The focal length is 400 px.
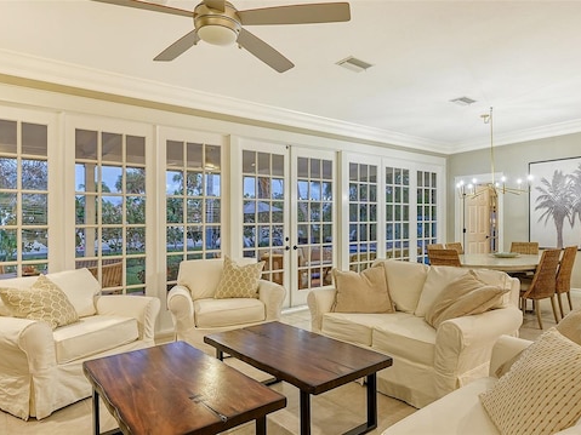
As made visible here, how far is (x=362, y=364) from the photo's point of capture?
214 centimetres

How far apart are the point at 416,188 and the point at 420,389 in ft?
16.0

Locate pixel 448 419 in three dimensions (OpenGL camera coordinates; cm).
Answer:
(60, -77, -147)

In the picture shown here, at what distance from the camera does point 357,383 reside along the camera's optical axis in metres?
2.93

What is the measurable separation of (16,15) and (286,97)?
99.5 inches

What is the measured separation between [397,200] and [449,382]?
453 cm

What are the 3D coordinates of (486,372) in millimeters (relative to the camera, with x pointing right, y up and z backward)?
(1312, -1036, -2555)

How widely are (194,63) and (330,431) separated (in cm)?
318

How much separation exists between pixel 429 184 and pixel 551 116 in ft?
7.52

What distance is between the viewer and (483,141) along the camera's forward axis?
21.9ft

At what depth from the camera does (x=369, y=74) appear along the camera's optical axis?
3822 millimetres

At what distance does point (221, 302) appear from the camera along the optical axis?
382cm

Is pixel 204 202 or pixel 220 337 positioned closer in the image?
pixel 220 337

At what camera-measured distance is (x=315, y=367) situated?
2118 millimetres

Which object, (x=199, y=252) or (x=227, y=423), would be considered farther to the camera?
(x=199, y=252)

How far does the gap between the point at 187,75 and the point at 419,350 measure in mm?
3261

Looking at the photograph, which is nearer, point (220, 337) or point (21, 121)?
point (220, 337)

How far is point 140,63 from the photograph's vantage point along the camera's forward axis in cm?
368

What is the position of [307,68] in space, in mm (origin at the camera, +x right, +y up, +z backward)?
(165, 1395, -3699)

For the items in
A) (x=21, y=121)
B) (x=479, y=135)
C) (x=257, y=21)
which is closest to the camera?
(x=257, y=21)

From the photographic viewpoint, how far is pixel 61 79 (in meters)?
3.77

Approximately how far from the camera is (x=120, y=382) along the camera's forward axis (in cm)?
202

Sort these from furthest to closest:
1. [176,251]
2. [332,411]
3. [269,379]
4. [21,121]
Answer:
[176,251] > [21,121] > [269,379] > [332,411]
